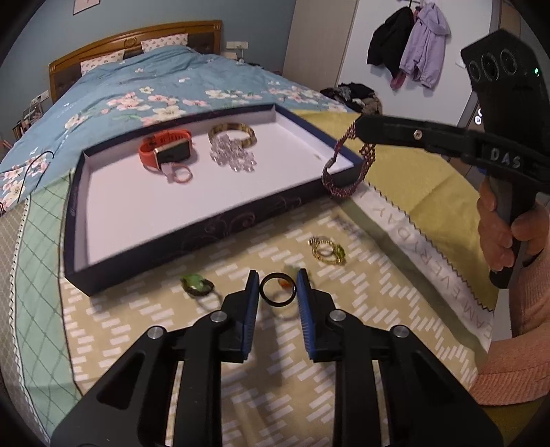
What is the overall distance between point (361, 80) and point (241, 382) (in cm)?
205.7

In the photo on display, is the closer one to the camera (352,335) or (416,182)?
(352,335)

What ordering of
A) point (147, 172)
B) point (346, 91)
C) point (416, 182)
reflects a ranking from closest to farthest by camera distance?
point (147, 172) < point (416, 182) < point (346, 91)

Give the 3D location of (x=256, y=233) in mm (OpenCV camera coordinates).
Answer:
(-16, 9, 171)

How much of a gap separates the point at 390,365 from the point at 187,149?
24.7 cm

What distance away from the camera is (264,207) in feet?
0.542

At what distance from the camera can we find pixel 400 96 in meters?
1.231

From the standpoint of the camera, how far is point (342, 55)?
145.9cm

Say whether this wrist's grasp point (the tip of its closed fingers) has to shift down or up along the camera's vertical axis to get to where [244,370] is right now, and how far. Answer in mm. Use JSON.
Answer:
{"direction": "down", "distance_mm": 53}

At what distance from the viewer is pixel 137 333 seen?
0.330ft

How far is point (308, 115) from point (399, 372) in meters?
0.392

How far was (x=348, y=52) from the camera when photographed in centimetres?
139.7

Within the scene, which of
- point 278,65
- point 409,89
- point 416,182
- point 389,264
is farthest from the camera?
point 278,65

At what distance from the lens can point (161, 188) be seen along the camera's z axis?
0.607 feet

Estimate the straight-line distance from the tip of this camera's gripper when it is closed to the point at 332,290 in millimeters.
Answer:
48

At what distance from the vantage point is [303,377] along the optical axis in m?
0.103

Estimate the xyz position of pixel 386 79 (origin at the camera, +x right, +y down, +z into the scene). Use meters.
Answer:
(0.888, -1.158, 1.260)

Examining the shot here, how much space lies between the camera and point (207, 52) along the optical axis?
1.504 meters

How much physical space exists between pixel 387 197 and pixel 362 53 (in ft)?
6.202

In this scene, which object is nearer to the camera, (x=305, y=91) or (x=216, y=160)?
(x=216, y=160)

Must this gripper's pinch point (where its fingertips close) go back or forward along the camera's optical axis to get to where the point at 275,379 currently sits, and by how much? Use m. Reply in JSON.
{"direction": "back", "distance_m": 0.029}

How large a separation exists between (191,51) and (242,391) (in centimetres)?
207.5

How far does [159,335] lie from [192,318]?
60 mm

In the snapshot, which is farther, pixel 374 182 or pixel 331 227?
pixel 374 182

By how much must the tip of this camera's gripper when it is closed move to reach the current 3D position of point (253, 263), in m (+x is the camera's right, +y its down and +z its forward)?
(-0.017, -0.004, 0.023)

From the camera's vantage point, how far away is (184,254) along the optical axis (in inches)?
5.70

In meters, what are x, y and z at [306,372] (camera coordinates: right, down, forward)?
(0.018, 0.093, 0.106)
